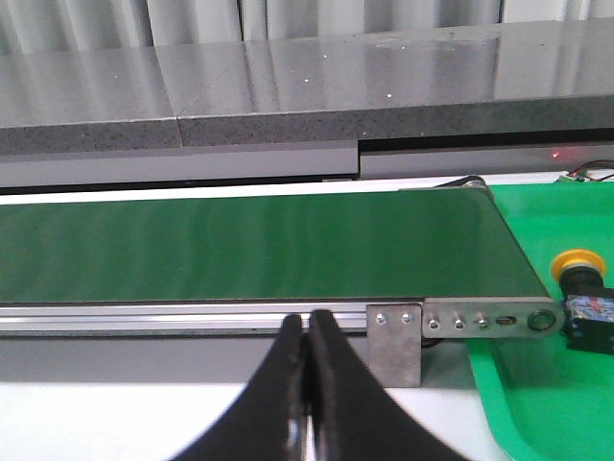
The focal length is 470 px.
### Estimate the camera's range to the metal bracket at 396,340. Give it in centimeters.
About 28.6 centimeters

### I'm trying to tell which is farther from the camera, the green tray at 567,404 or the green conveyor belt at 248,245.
The green conveyor belt

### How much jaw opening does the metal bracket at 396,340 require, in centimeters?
About 3.2 centimeters

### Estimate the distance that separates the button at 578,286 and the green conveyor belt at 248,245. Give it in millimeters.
About 238 millimeters

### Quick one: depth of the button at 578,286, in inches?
About 13.2 inches

